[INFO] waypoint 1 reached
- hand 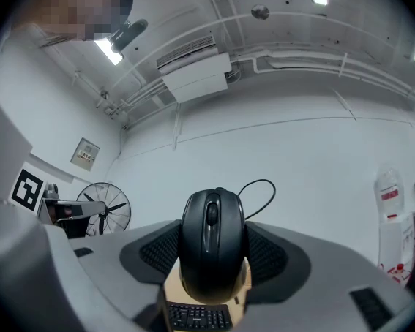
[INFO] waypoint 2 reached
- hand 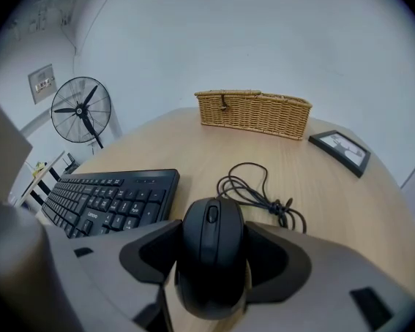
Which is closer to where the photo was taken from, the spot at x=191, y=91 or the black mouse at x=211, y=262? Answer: the black mouse at x=211, y=262
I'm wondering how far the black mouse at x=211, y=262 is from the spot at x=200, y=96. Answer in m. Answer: 0.35 m
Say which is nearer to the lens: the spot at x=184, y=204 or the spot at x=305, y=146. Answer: the spot at x=184, y=204
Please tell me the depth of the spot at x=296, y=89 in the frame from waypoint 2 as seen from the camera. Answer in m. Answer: 0.34 m
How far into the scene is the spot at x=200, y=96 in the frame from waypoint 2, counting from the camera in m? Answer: 0.29 m
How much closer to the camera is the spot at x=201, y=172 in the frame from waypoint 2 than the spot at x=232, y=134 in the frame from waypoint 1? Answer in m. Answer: 1.09 m
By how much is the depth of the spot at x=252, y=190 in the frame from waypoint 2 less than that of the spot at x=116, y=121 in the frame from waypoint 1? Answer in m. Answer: 2.09 m
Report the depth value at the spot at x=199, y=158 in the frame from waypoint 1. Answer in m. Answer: 1.29 m
